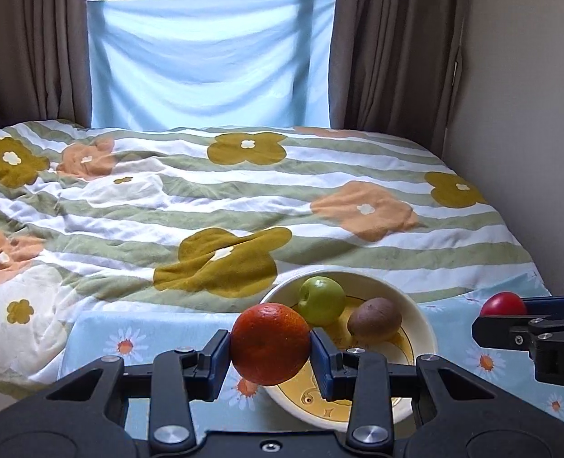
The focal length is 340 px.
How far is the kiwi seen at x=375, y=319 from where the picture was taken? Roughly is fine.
roughly 33 cm
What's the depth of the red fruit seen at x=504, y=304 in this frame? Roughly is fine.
roughly 16 cm
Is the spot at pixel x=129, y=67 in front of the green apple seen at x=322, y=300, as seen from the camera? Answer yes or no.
no
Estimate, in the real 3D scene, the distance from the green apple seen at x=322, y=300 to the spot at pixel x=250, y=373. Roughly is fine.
roughly 22 cm
